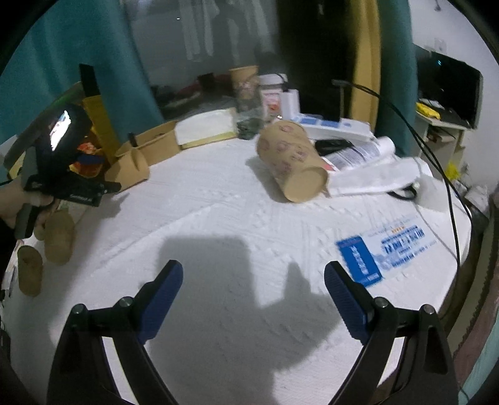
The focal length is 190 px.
Input: Determine the physical width of the patterned cup at 293,162. Round it. Spell it out.
Output: six centimetres
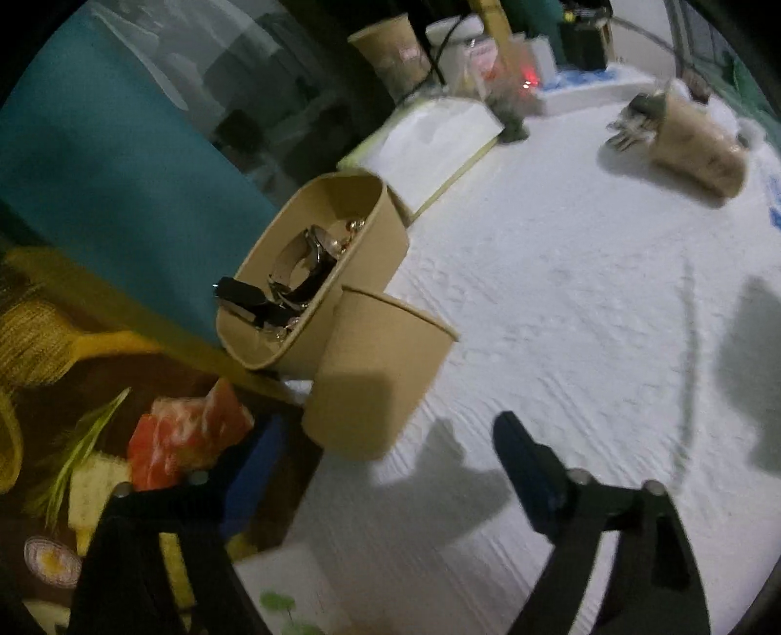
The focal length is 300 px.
Input: Determine the physical width of the plain brown cup at 376,370. Round it. Spell it out.
Output: six centimetres
